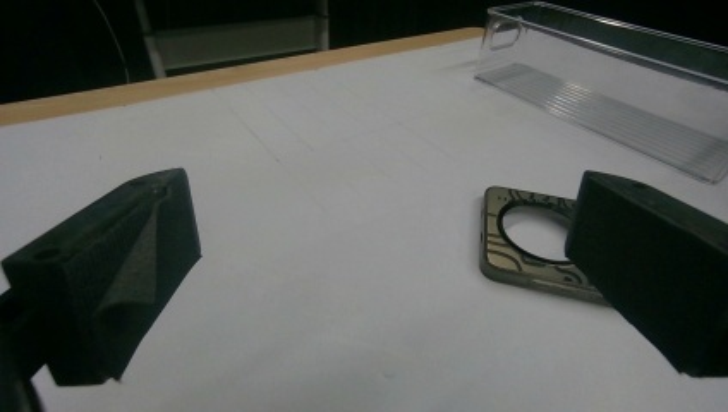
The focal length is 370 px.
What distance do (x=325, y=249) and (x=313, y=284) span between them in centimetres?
2.6

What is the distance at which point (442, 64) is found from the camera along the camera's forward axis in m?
0.481

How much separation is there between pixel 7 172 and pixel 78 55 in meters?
1.541

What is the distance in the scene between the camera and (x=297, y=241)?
22.5 cm

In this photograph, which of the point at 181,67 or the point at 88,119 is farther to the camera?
the point at 181,67

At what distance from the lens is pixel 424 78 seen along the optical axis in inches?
17.28

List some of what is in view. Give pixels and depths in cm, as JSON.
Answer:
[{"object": "phone case", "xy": [531, 246], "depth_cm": 23.4}]

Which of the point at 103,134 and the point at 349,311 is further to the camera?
the point at 103,134

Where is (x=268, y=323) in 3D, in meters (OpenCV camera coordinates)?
(-0.047, 0.057, 0.181)

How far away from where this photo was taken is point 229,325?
0.588 feet

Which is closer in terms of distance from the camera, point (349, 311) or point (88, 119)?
point (349, 311)

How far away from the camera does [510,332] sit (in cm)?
18.6

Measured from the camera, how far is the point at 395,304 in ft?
0.637

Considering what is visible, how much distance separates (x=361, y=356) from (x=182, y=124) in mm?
260

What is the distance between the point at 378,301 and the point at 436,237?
0.063 m

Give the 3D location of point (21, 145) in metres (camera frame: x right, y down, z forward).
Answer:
(-0.264, -0.047, 0.285)

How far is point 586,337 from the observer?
0.186m

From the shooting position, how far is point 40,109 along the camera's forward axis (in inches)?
14.30
